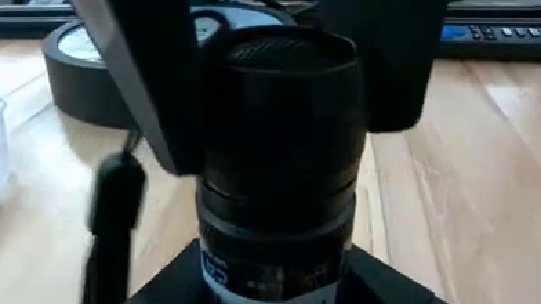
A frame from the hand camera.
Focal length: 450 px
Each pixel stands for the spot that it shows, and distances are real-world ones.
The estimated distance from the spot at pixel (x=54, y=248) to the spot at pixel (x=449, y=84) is 27.0 centimetres.
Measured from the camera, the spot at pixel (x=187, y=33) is 6.1 centimetres away.
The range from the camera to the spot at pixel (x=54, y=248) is 18.3 centimetres.
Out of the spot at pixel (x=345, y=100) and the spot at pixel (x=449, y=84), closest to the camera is the spot at pixel (x=345, y=100).
